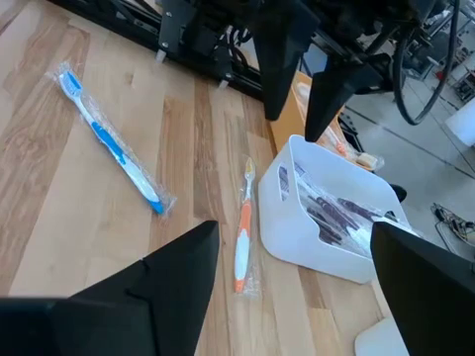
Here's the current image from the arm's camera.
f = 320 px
[request] Tell me the along-axis distance from the gripper's tips to the orange-and-white toothbrush at [241, 253]. Measure in cm. Just the number.
[reply] 19.4
[request] Vertical misalignment, gripper frame, to the white bin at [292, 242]: how much and which way, in cm? Just the number. Count down as positive.
[reply] 13.1
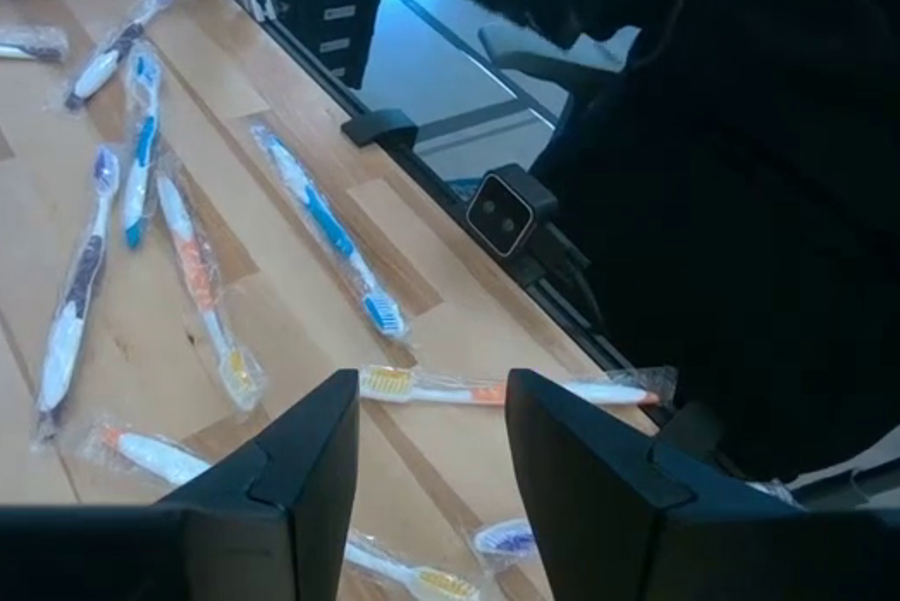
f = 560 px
[request] Tell me the along-axis distance from the gripper's tips to the toothbrush at [67, 326]. Measure in cm. Just the number.
[reply] 16.2
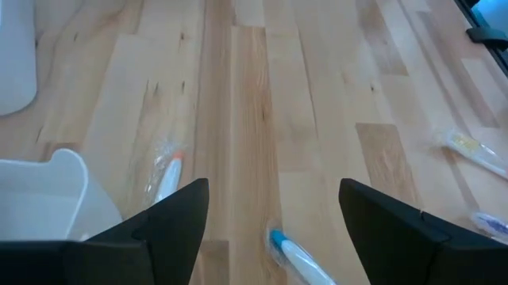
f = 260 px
[request] Tell me the along-axis distance from the gripper's tips to the white bin at [57, 206]. Measure in cm. Just the number.
[reply] 7.2
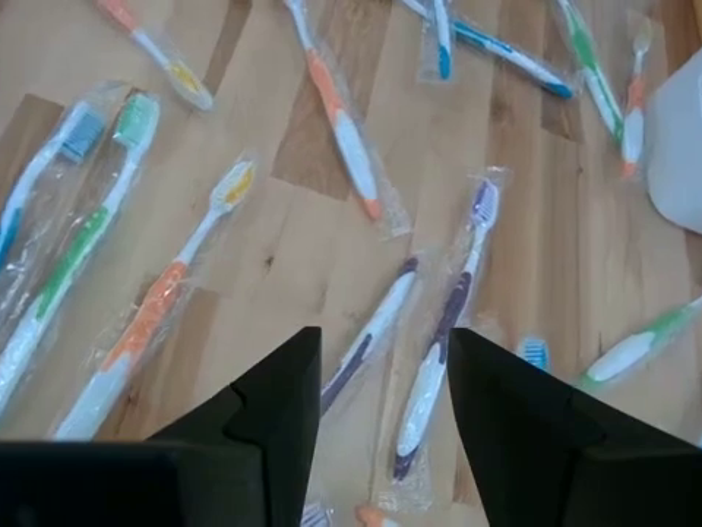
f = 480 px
[request] Tell me the along-axis distance from the gripper's tips to the blue-and-white plastic toothbrush at [75, 138]. Measure in cm. Just the number.
[reply] 14.5
